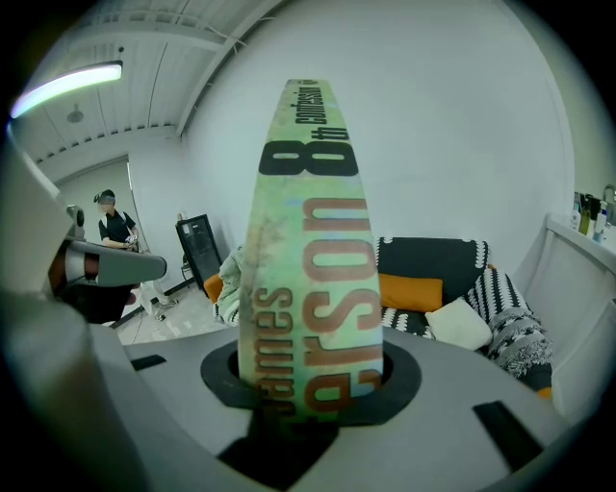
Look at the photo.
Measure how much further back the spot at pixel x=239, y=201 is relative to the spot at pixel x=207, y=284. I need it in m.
0.51 metres

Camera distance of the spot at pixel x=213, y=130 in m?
1.30 metres

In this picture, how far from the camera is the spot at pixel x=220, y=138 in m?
1.26 metres

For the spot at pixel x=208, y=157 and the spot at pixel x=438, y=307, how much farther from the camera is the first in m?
1.05 metres

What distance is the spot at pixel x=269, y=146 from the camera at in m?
0.08 metres

